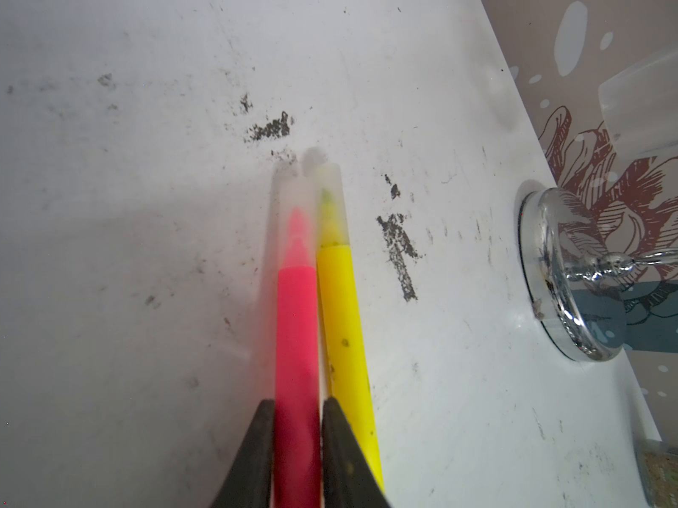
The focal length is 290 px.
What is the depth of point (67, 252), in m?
0.084
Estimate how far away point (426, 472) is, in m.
0.136
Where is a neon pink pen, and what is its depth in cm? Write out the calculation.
Pixel: (295, 329)
Opposite edges: (275, 358), (318, 358)
Span in the image = 318 − 275 = 43 px
Actual span ≈ 1.5 cm
Depth = focal length × actual span ÷ span in the image = 290 × 1.5 ÷ 43 = 10.1 cm
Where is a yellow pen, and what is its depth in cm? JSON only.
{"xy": [342, 307], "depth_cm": 11.6}
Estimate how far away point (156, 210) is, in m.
0.099
